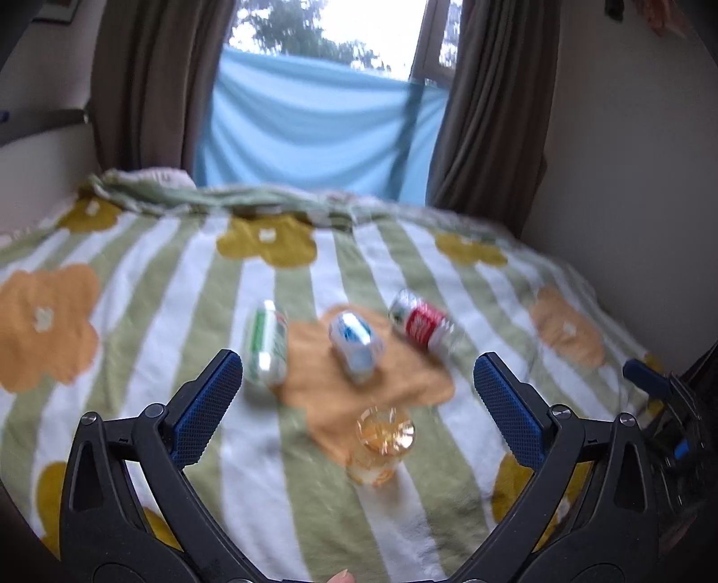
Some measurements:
Which of the spot at pixel (x=541, y=361) or the spot at pixel (x=259, y=135) is the shorter distance from the camera?
=> Going with the spot at pixel (x=541, y=361).
what is distance of the spot at pixel (x=424, y=193) to the camera
Use cm. Roughly is fine.
=> That's 125cm.
From the spot at pixel (x=424, y=193), how far is the spot at pixel (x=219, y=195)? Use cm. Roughly is fine.
=> Close to 90cm.
Estimate how far the spot at pixel (x=361, y=155) lies from the spot at pixel (x=259, y=135) in the physical scene. Use cm. Roughly is fine.
=> roughly 44cm
